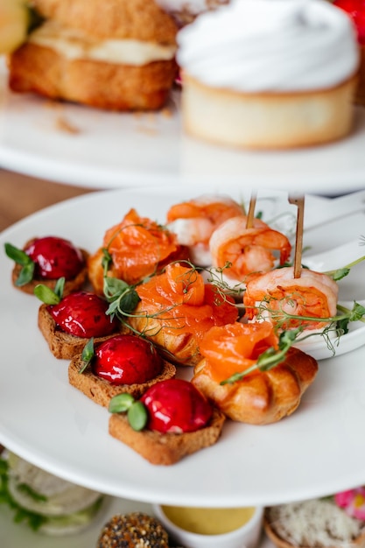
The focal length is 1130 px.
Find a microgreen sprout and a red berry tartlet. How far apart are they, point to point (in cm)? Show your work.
Microgreen sprout: at (268, 356), depth ≈ 48.9 cm
Red berry tartlet: at (166, 422), depth ≈ 48.8 cm
Difference in the image plane ≈ 5.2 cm
Depth difference = 48.9 − 48.8 = 0.1 cm
Straight-line distance = √(difference in the image plane² + depth difference²) = √(5.2² + 0.1²) = 5.2 cm
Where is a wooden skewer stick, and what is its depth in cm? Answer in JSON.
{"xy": [298, 233], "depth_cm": 51.8}
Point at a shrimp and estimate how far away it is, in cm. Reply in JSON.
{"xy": [291, 298], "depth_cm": 52.8}
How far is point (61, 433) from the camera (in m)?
0.49
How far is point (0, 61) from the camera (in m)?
0.45
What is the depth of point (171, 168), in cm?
37.3
